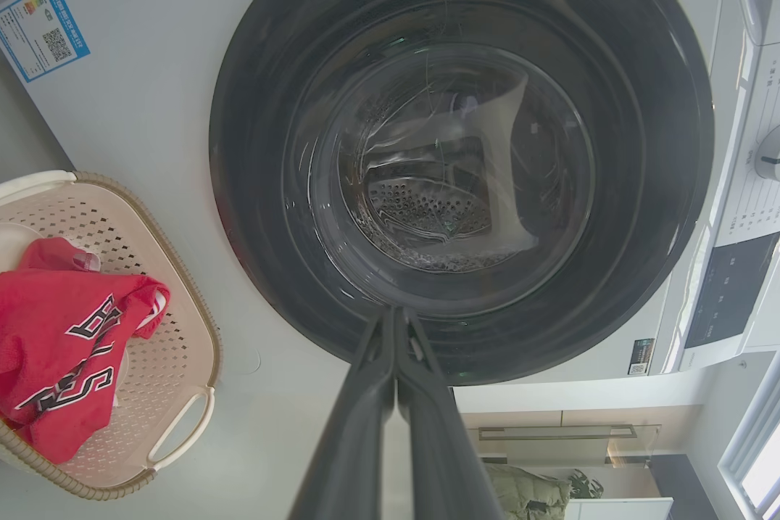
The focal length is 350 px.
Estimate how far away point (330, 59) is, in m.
0.29
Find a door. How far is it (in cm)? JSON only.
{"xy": [256, 217], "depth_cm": 34.6}
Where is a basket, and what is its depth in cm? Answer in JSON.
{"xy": [192, 341], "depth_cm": 41.7}
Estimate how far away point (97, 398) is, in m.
0.35
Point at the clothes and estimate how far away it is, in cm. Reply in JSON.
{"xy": [33, 326], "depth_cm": 30.0}
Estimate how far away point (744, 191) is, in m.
0.30
